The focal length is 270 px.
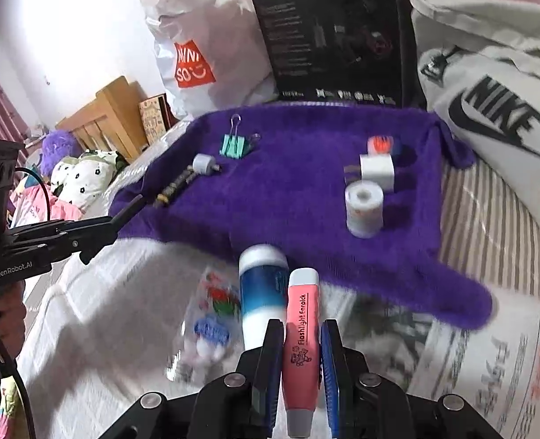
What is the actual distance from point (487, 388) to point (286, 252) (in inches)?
6.31

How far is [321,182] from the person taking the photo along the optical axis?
10.19 inches

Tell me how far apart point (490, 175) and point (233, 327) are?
0.29m

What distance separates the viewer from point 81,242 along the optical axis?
0.18 m

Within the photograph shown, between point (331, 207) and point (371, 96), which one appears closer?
point (331, 207)

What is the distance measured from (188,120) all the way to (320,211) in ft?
1.31

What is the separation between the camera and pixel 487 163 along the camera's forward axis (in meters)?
0.22

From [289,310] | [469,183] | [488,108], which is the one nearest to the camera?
[289,310]

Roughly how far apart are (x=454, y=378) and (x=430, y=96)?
12.33 inches

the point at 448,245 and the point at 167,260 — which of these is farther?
the point at 167,260

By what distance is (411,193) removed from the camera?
0.22 m

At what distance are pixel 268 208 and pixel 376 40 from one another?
26.1 centimetres

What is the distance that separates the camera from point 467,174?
223mm

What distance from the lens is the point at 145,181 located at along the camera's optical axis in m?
0.32

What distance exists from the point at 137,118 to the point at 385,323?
0.99 metres

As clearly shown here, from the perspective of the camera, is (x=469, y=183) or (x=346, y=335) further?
(x=469, y=183)

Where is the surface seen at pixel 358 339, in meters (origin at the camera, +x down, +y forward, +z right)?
(0.075, 0.153, 0.055)

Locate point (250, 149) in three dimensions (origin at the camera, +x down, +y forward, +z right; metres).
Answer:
(-0.088, 0.336, -0.026)

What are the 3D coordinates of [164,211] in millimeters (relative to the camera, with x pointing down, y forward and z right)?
(-9, 246, -100)

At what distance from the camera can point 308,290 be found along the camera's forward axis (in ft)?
0.42

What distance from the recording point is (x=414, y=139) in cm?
25.1

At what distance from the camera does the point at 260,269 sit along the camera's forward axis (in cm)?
17.2

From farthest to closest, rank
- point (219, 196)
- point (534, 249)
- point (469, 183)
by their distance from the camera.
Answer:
point (219, 196), point (469, 183), point (534, 249)
